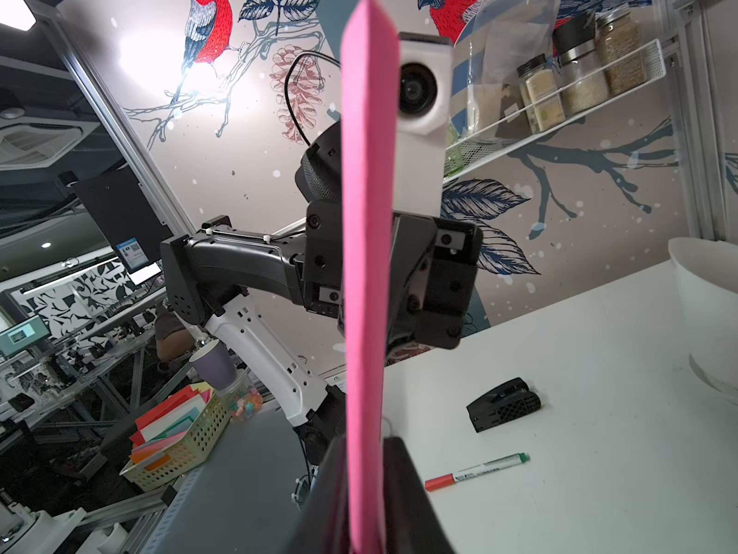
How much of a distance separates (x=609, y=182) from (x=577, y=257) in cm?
15.5

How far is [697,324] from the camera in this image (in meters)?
0.355

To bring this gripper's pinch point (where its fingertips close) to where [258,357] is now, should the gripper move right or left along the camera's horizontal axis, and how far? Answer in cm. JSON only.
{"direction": "left", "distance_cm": 15.0}

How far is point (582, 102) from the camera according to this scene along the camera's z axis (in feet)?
1.683

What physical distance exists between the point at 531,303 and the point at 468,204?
0.270 m

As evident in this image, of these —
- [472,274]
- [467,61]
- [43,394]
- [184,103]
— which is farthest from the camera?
[43,394]

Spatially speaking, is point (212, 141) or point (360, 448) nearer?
point (360, 448)

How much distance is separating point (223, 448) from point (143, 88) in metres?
0.778

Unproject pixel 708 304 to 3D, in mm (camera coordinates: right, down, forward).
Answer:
(354, 26, 329)

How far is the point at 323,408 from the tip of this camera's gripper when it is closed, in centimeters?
38.4

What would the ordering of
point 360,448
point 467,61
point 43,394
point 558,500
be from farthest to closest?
point 43,394 → point 467,61 → point 558,500 → point 360,448

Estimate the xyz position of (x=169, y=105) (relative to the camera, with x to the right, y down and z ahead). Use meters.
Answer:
(-0.423, -0.339, 0.647)

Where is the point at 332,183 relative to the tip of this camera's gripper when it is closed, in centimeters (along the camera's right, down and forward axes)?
(-2.6, -11.6, 13.7)

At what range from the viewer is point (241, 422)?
823 mm

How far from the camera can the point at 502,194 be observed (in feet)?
2.195

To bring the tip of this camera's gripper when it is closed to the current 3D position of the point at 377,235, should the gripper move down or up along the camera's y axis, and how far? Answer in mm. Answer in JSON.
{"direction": "up", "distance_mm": 56}

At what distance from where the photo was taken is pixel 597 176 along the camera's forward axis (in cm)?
64.0

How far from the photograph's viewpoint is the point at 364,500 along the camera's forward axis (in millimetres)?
63

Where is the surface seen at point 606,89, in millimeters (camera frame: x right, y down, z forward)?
(384, -283, 505)

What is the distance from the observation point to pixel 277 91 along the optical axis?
24.97 inches

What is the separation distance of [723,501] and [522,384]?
218 millimetres

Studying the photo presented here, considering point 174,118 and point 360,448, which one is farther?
point 174,118

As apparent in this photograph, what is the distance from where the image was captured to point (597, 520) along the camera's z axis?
1.101 ft

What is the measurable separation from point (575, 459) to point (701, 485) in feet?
0.355

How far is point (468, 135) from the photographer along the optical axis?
1.762 ft

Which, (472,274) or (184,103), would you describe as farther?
(184,103)

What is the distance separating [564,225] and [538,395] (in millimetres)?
367
